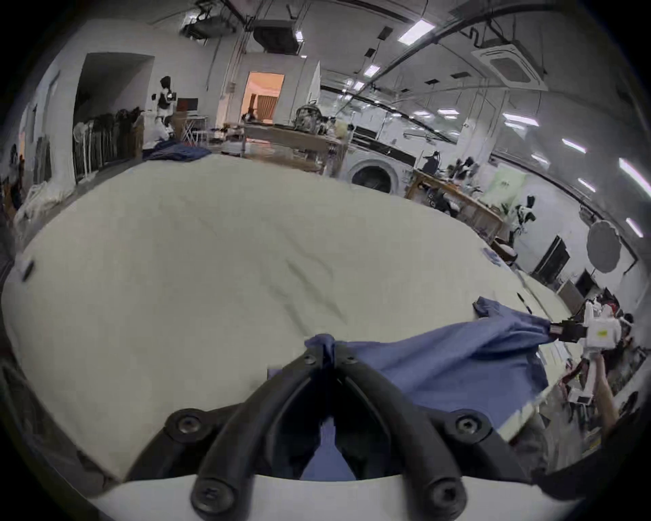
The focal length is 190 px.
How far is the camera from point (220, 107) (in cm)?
378.1

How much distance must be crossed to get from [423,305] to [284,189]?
1.811 ft

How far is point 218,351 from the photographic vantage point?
189 millimetres

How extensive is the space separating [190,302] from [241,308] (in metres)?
0.076

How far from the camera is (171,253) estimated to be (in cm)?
26.5

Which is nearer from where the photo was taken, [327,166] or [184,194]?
[184,194]

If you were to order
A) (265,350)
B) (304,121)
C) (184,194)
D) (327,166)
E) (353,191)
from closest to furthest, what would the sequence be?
1. (265,350)
2. (184,194)
3. (353,191)
4. (304,121)
5. (327,166)

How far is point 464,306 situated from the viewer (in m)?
0.398

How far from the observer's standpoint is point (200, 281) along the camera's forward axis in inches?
9.85

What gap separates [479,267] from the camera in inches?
24.78

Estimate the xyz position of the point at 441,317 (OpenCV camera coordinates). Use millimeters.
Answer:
(241, 119, 346)

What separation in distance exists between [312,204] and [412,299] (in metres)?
0.399

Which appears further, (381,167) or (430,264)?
(381,167)

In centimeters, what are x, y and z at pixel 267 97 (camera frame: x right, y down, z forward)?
(-178.1, -502.6, 435.0)

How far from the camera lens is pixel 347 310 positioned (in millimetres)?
300

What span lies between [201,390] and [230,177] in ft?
2.165

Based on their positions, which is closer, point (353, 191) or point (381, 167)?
point (353, 191)

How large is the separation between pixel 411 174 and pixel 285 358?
1698 millimetres

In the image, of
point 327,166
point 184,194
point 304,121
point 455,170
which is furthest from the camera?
point 455,170

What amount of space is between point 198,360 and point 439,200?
485.9 cm

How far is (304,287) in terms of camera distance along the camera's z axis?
310 millimetres

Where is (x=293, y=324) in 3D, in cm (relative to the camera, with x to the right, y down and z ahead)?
(-4.4, 8.6, 25.2)

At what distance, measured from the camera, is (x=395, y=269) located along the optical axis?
1.411 feet
